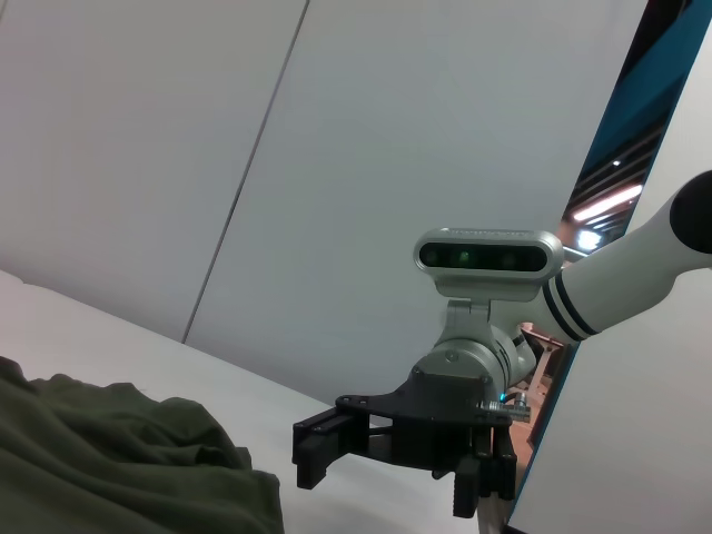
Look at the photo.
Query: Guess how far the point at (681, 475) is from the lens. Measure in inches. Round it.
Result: About 88 inches from the camera.
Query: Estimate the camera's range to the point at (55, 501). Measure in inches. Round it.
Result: The depth is 15 inches.
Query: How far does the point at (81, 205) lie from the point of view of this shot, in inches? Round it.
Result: Maybe 34 inches.
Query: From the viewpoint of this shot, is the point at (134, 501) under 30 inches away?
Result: yes
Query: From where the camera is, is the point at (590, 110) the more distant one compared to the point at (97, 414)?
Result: yes
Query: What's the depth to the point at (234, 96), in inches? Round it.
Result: Close to 33 inches.
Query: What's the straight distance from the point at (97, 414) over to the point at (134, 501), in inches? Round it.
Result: Close to 4 inches.
